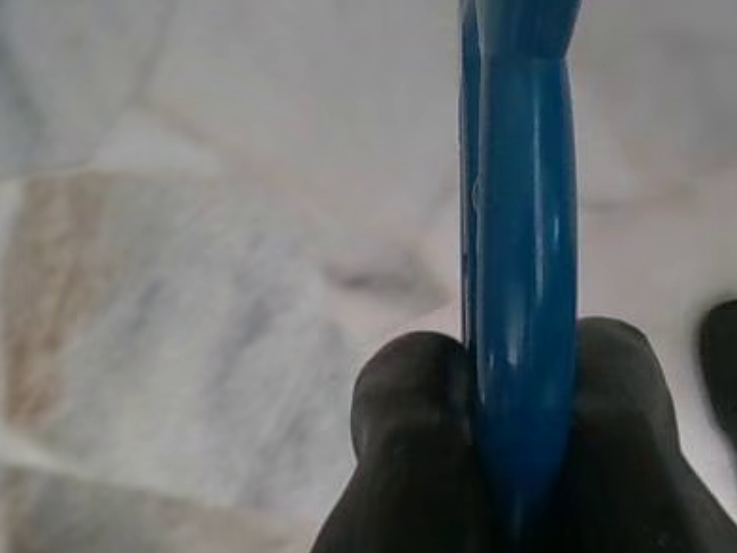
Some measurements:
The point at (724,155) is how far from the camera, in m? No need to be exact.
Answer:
The point at (724,155) sits about 0.58m away.
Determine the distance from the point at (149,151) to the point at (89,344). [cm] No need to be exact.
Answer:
I get 21cm.
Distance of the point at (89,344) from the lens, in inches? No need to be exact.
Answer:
The point at (89,344) sits about 31in away.
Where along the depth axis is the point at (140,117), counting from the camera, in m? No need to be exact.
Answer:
Looks like 0.76m.
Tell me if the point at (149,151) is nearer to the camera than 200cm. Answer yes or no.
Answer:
yes
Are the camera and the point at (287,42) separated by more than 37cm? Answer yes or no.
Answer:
yes
